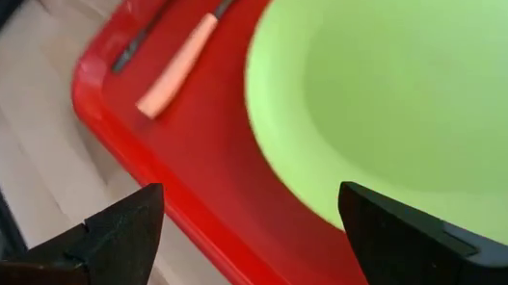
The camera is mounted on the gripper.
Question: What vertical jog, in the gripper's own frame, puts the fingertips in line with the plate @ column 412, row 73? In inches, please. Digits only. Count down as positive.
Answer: -1.0

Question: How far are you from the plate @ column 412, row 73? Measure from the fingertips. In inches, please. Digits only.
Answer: 6.6

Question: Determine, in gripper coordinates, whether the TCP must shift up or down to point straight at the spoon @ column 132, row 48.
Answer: up

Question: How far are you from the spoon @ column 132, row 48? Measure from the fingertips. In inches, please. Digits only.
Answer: 10.9

